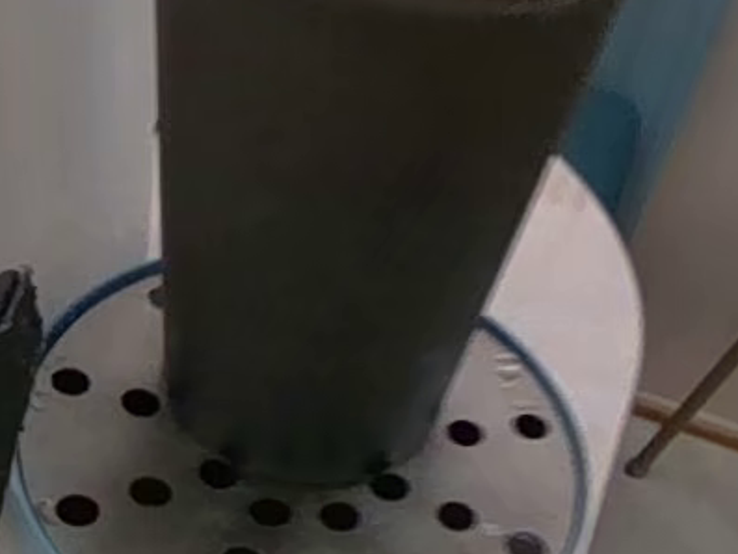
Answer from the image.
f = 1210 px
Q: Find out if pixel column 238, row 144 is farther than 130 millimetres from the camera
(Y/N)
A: Y.
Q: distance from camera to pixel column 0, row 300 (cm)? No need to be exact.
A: 12 centimetres.
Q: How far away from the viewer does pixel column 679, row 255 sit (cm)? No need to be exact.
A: 135 centimetres.
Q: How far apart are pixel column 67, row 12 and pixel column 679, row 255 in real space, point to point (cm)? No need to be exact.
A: 118 centimetres.
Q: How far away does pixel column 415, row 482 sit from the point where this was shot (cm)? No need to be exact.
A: 25 centimetres.
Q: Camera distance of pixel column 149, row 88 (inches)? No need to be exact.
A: 11 inches.
